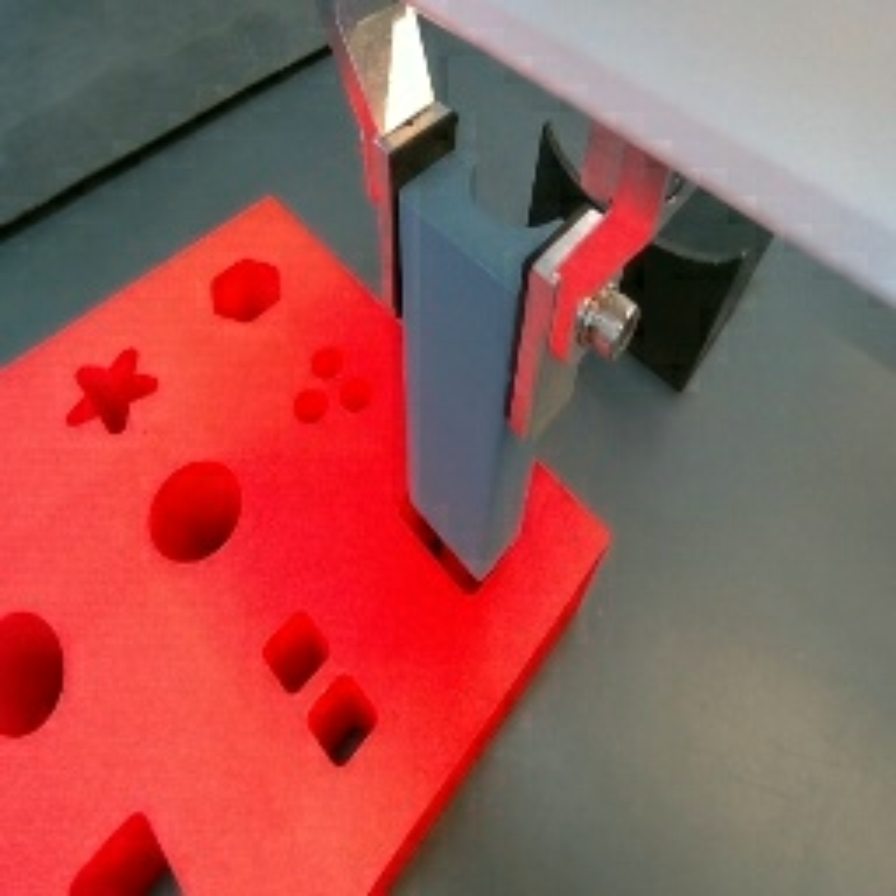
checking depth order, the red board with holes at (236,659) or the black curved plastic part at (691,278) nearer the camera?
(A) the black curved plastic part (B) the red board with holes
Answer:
B
